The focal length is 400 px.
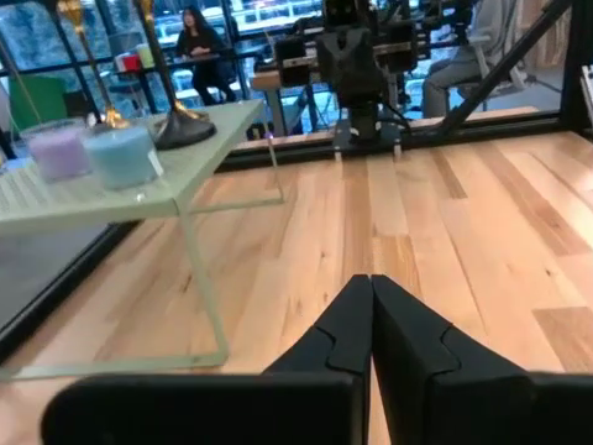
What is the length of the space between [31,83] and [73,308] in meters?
4.84

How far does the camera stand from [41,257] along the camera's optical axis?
8.623 ft

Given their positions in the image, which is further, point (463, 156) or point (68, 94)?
point (68, 94)

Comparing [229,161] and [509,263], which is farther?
[229,161]

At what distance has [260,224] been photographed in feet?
1.88

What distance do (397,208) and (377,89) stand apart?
25.1cm

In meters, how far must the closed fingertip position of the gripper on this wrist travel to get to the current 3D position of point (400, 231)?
0.39

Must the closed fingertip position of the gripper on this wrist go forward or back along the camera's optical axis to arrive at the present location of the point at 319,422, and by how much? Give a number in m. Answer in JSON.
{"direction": "back", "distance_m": 0.072}

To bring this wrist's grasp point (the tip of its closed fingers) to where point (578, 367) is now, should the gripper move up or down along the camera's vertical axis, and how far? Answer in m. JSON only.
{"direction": "down", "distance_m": 0.085}

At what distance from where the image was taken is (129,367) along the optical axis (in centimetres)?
37.0

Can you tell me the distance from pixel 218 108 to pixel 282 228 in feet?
0.59

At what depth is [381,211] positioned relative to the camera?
0.54 meters

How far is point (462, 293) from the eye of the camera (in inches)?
14.29

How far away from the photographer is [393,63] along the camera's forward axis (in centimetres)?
52.0

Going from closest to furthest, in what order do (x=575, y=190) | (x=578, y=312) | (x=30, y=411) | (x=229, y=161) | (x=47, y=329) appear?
(x=578, y=312) < (x=30, y=411) < (x=47, y=329) < (x=575, y=190) < (x=229, y=161)

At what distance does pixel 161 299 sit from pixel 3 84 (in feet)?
15.95

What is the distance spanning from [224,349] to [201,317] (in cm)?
7.7

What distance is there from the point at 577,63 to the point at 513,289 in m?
0.49

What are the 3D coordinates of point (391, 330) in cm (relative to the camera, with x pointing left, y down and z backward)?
(-1.9, 2.2, -7.8)

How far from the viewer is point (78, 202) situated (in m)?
0.32

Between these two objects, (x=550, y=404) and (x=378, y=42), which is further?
(x=378, y=42)

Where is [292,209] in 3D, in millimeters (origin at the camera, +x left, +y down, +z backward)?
(5, -19, -593)

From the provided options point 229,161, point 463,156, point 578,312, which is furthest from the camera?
point 229,161

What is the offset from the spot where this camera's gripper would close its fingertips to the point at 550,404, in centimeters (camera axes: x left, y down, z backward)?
(-0.2, -0.4, 7.5)

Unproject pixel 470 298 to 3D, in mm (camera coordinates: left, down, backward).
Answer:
(-160, 70, -354)

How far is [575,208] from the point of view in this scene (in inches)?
17.64

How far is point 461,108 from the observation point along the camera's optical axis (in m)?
0.68
